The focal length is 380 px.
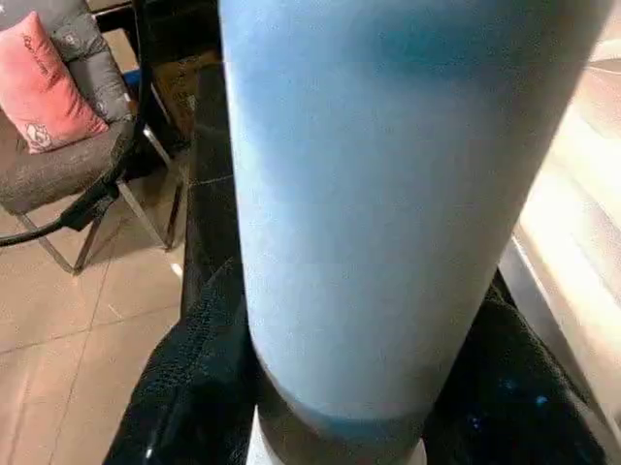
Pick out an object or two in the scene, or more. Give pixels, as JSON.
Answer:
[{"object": "pink cushion", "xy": [39, 83]}]

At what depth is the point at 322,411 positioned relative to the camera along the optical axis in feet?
0.234

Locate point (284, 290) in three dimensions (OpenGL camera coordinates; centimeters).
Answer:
(-0.4, -0.9, -6.1)

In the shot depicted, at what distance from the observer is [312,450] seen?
0.255 feet

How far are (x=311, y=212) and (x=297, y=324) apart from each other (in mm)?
21

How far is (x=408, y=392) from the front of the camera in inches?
2.74

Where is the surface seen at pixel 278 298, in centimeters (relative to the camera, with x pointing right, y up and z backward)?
(-0.5, -1.1, -6.3)

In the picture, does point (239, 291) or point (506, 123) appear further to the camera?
point (239, 291)

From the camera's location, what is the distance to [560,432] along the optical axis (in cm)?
5.6

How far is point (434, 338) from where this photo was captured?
64mm

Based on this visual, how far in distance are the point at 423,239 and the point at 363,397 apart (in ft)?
0.108

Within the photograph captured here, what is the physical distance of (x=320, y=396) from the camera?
70 mm

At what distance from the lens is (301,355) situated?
0.066 metres

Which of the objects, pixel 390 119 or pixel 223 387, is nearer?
pixel 390 119

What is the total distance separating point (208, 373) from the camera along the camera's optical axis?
2.58 inches

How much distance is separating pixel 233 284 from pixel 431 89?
0.060m
